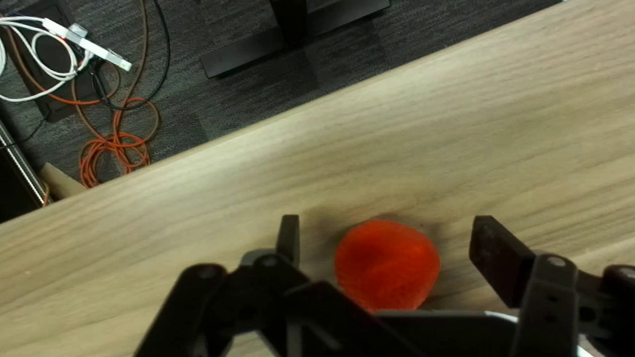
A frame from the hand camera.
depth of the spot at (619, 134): 18.1 centimetres
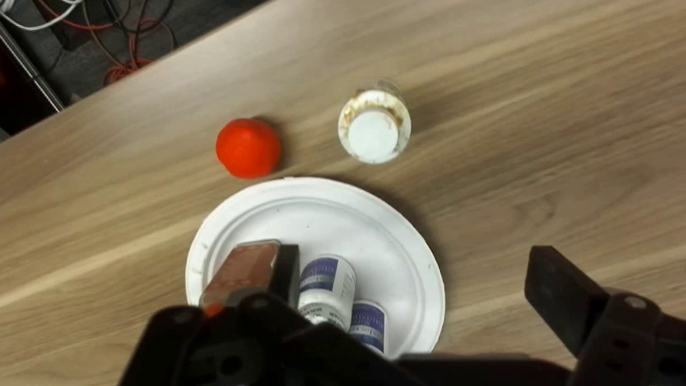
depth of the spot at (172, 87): 32.1 centimetres
